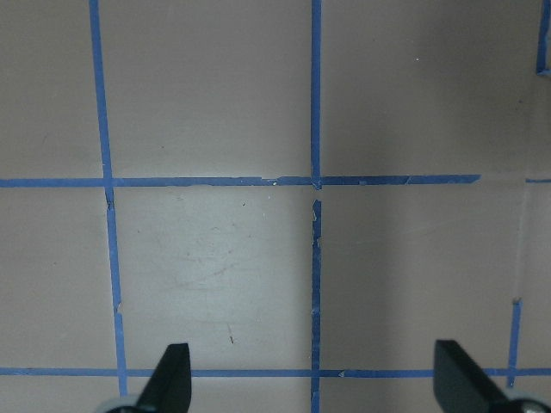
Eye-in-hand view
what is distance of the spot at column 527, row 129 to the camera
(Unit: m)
0.441

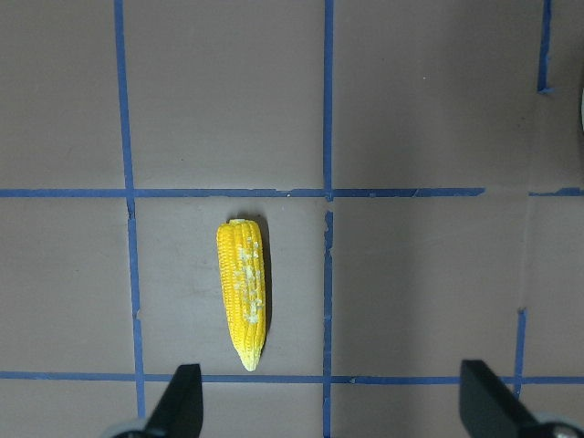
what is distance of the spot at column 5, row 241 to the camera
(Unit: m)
0.522

